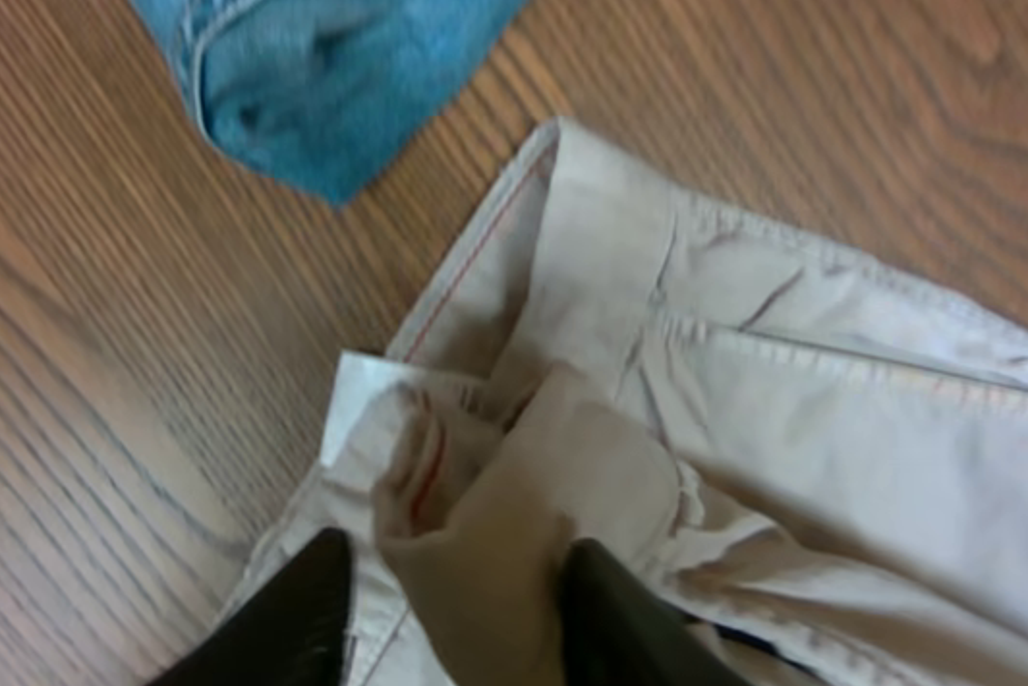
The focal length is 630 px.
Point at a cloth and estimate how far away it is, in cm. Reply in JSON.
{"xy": [860, 406], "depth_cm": 20.3}
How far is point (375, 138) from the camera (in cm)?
17.6
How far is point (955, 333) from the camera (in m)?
0.20
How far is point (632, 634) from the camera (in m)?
0.06
